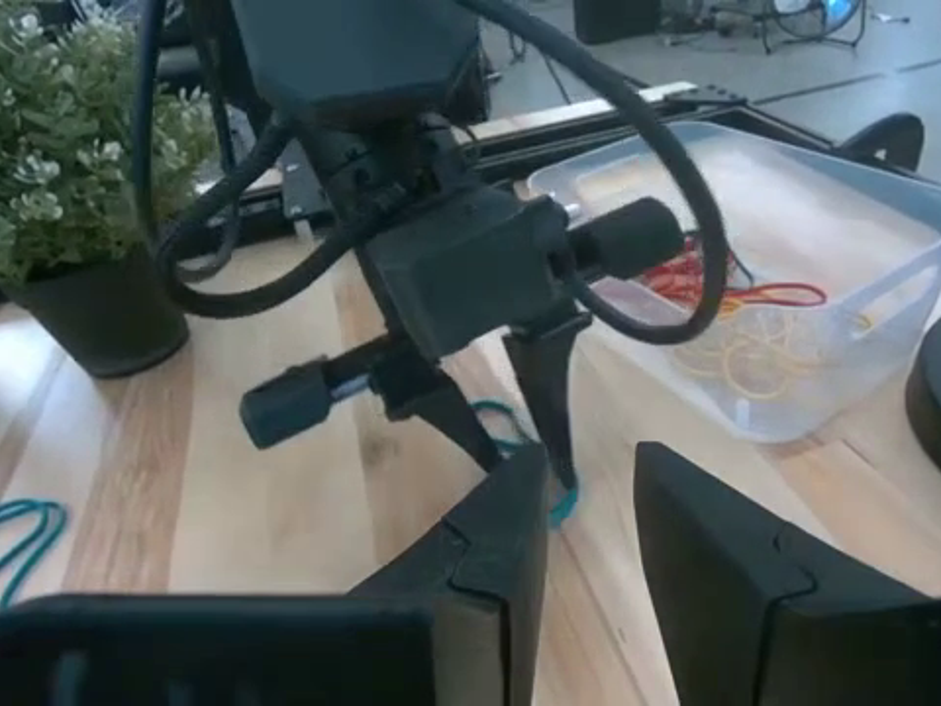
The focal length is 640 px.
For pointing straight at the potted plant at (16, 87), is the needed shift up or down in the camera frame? Head up to aim at the potted plant at (16, 87).
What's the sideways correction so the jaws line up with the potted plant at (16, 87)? I'd say 237 mm to the left.
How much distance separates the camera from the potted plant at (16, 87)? About 277 mm from the camera.
